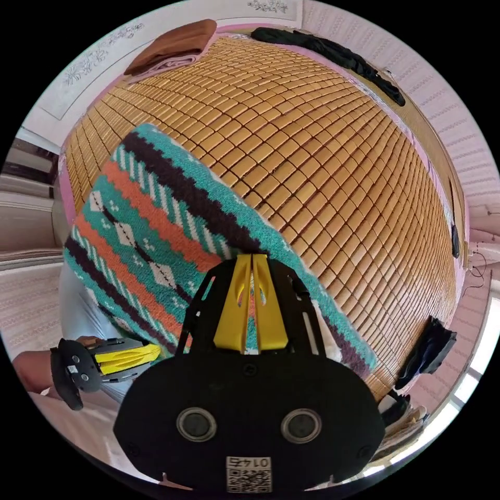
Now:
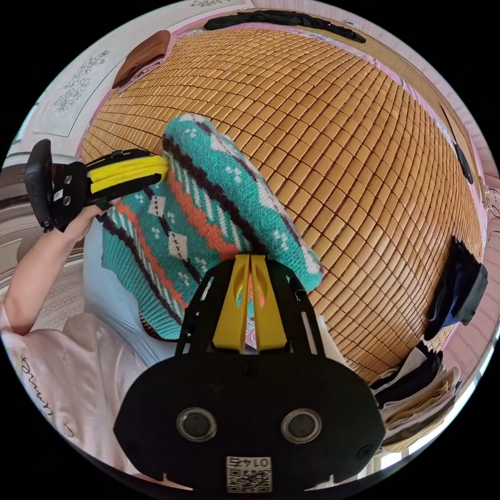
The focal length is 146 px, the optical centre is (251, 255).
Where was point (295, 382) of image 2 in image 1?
on the gripper
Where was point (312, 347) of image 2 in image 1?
on the gripper
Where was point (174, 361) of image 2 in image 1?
on the gripper
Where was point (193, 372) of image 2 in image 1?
on the gripper
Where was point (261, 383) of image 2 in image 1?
on the gripper
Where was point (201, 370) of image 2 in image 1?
on the gripper
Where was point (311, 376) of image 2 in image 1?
on the gripper
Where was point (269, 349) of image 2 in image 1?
on the gripper
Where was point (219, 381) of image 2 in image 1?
on the gripper
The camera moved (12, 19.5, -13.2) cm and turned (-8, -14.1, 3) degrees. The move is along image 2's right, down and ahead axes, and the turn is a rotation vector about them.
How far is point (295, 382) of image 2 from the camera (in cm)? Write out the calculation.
In image 1: it moves with the camera, so can't triangulate
Depth ≈ 3.9 cm
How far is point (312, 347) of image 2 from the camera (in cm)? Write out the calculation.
In image 1: it moves with the camera, so can't triangulate
Depth ≈ 5.7 cm
